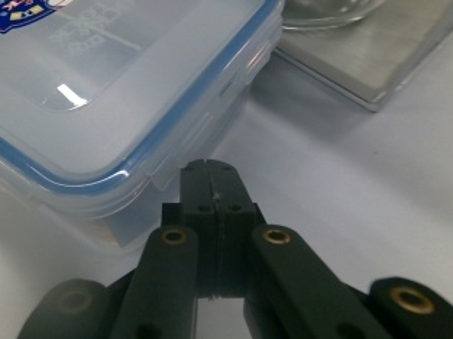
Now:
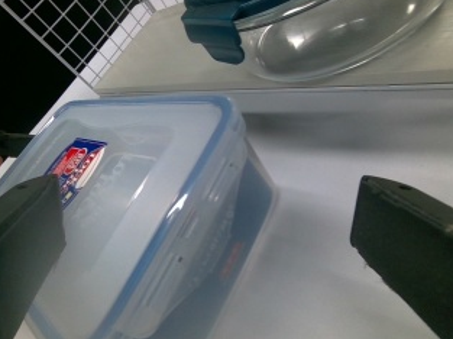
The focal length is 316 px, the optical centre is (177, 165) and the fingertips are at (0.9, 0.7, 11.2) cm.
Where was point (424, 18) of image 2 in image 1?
[347, 21]
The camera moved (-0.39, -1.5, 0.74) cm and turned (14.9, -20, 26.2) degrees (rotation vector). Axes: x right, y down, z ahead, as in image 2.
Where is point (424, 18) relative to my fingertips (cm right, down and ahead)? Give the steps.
In image 1: (347, 21)
Lens distortion: small
Without the rotation = (347, 21) rotated by (-14.9, 20, -26.2) degrees = (407, -3)
Shift in y = -3 - 18 = -21 px
Pixels from centre = -3 - 165 = -168 px
Depth = (focal length · move down - pixels from centre · move ahead) / shift = (316 · (-1.5) - (-168) · 0.74) / (-21) = (-474 - (-124.32)) / (-21) = -349.68 / (-21) = 16.7 cm
Right of the camera ≈ 13.2 cm
Down from the camera ≈ -7.9 cm
From the fingertips = (right, down, depth) - fingertips = (13.2, -7.9, 16.7) - (0.9, 0.7, 11.2) = (12.3, -8.6, 5.5) cm
If I closed now, would that point be between the fingertips? no
